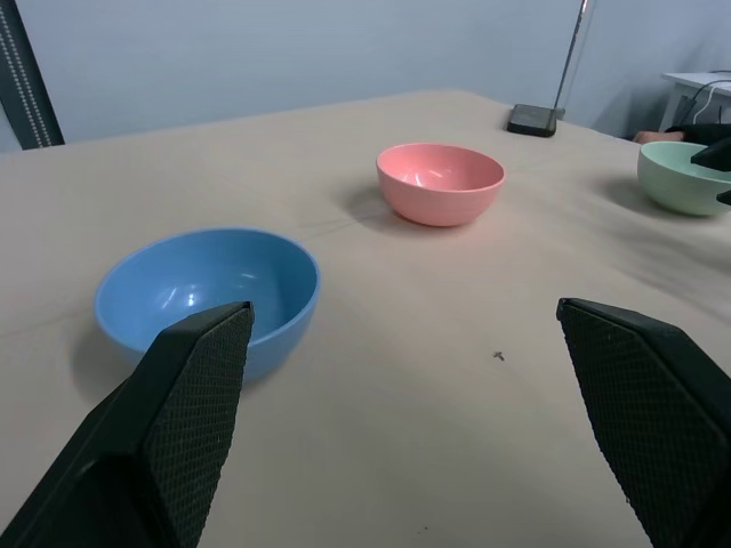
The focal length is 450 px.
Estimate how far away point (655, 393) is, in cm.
7.0
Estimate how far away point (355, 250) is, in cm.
41.2
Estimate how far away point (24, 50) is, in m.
0.723
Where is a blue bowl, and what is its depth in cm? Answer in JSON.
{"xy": [191, 273], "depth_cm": 32.8}
